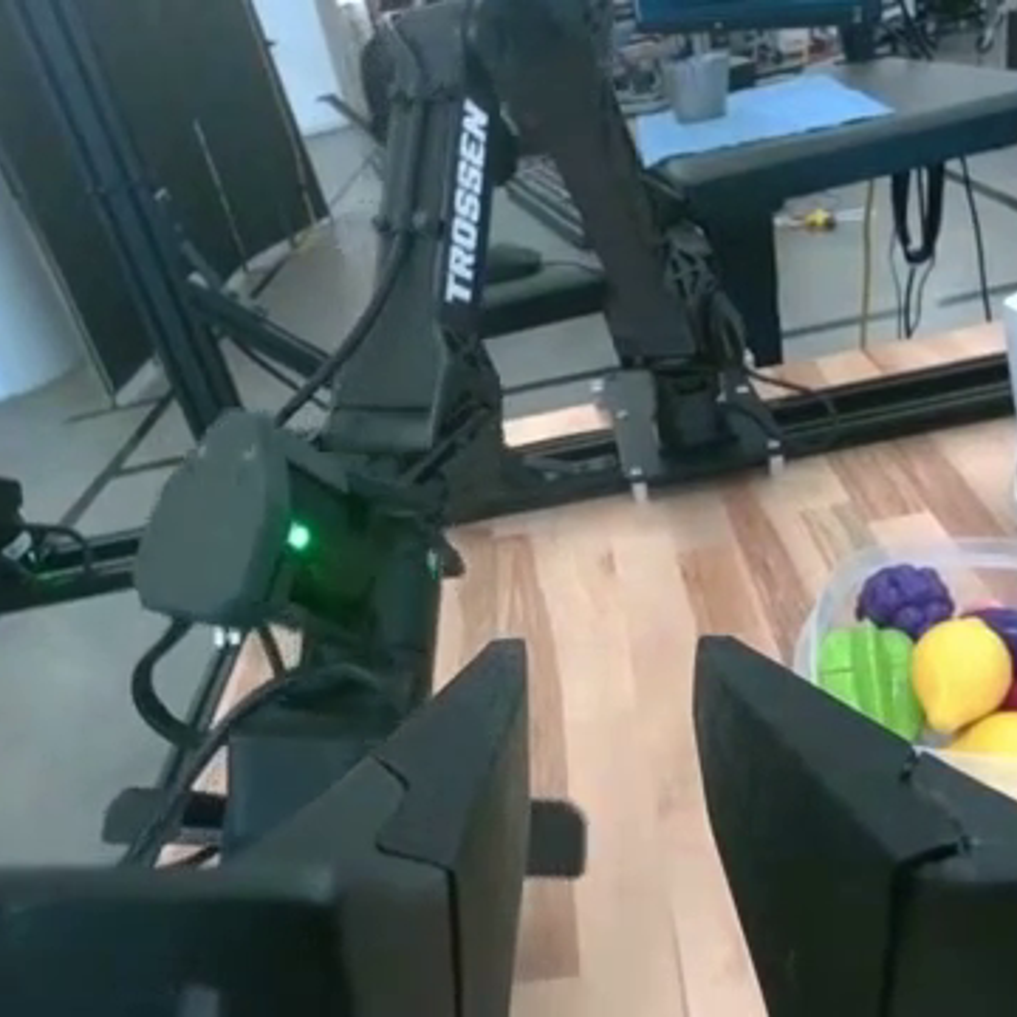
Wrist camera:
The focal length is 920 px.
The true width of the yellow toy lemon at [959, 653] is four centimetres.
